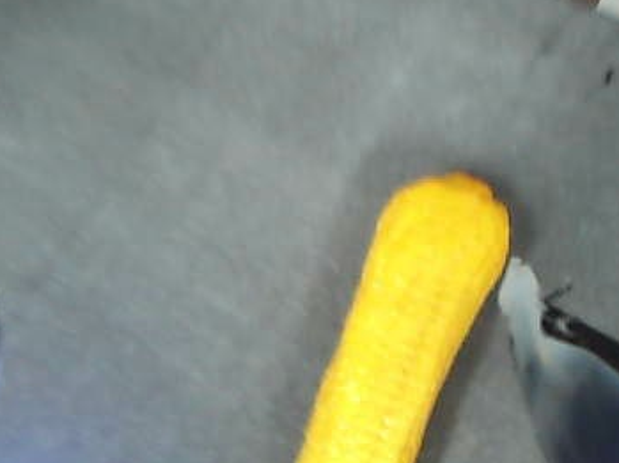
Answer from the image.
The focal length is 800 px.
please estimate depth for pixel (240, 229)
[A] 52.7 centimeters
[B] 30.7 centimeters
[B]
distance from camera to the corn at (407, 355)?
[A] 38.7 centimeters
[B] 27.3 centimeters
[B]
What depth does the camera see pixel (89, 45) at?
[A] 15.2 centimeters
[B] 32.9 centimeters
[B]
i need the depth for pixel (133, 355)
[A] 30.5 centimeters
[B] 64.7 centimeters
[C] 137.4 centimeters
[A]
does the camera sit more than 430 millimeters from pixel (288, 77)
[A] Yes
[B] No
[B]
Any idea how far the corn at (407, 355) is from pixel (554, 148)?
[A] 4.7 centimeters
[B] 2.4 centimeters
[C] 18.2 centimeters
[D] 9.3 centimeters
[D]
